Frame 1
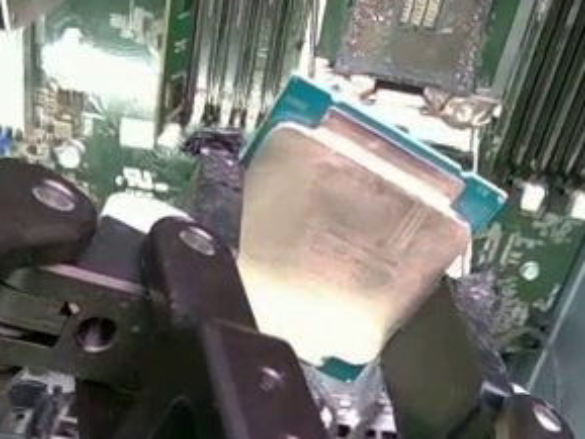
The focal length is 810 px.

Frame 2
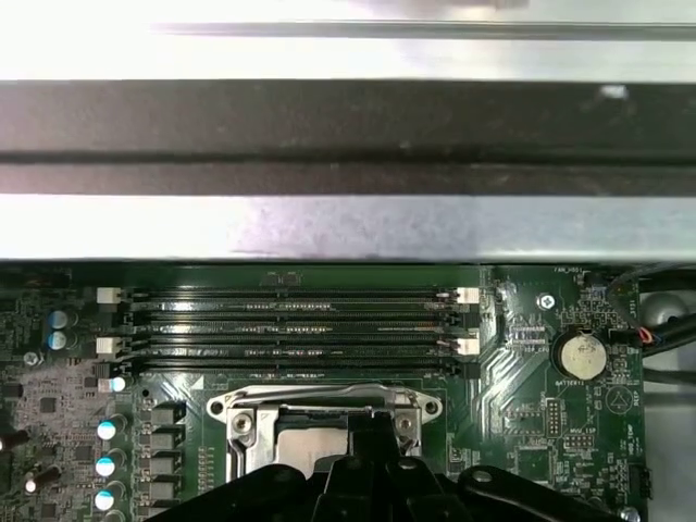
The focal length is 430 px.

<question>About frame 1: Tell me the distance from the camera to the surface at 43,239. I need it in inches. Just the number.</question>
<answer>3.7</answer>
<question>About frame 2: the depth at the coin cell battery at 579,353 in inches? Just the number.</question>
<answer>7.3</answer>
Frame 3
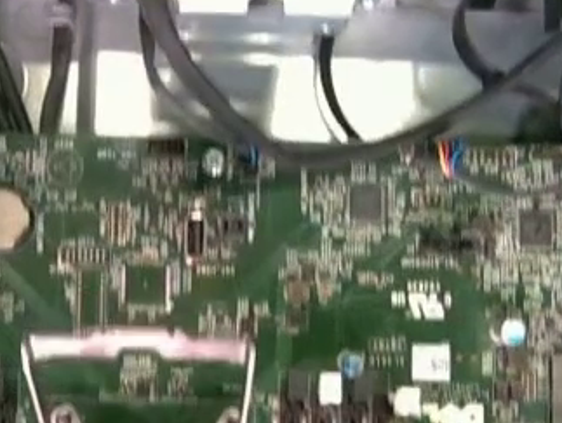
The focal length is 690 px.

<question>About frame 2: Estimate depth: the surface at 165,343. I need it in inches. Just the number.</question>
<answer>7.4</answer>
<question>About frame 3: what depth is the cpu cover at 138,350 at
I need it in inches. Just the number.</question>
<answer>8.6</answer>
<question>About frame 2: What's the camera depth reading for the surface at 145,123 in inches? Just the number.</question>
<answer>1.7</answer>
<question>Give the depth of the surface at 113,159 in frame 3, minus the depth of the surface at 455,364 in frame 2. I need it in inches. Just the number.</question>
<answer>2.1</answer>
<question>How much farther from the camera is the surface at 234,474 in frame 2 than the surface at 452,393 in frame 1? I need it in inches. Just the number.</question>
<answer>2.0</answer>
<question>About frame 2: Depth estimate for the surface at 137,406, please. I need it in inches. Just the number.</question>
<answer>7.4</answer>
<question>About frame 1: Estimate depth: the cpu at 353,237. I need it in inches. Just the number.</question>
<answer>5.7</answer>
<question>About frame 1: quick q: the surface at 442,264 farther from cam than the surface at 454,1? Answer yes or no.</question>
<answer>no</answer>
